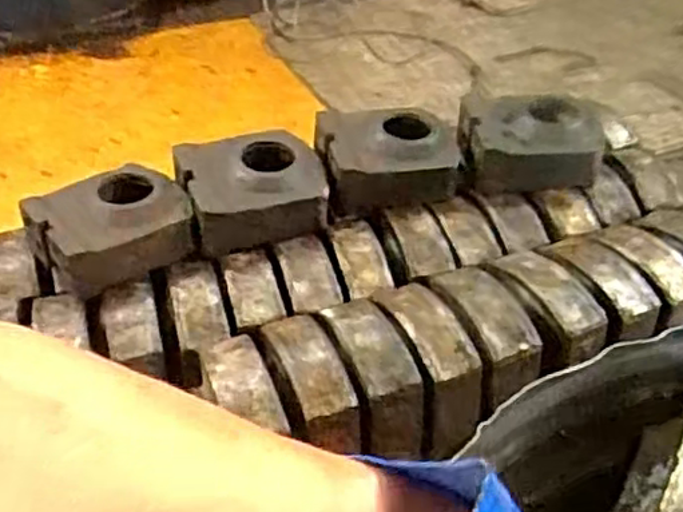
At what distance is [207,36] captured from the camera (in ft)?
7.028

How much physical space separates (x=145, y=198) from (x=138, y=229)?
41mm

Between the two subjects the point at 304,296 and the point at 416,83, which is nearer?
the point at 304,296

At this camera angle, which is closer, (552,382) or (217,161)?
(552,382)

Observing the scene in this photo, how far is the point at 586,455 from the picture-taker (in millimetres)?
604

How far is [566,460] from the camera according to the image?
0.597 metres

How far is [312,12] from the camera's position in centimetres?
216.4

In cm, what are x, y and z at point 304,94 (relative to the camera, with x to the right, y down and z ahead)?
(-8.8, -37.9, 188.0)

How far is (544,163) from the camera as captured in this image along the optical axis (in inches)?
45.07

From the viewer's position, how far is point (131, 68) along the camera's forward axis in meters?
2.041

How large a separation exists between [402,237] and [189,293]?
292 millimetres

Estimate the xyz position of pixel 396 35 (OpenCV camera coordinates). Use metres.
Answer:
(0.148, -0.594, 2.161)

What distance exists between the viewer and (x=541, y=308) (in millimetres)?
964

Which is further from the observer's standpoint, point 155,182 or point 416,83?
point 416,83

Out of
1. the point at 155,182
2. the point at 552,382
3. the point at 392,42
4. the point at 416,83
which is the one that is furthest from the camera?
the point at 392,42

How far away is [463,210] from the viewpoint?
3.812 ft

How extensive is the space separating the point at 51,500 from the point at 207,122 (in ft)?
5.181

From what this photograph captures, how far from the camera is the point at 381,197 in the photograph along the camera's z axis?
115.9cm

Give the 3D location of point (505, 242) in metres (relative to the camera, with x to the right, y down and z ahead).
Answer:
(0.223, -0.018, 1.095)

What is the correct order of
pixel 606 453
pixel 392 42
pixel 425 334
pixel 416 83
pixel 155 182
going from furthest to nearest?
1. pixel 392 42
2. pixel 416 83
3. pixel 155 182
4. pixel 425 334
5. pixel 606 453

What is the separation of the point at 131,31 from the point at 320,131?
1.148m

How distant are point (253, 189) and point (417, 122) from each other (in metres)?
0.255

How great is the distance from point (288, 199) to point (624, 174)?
1.637ft
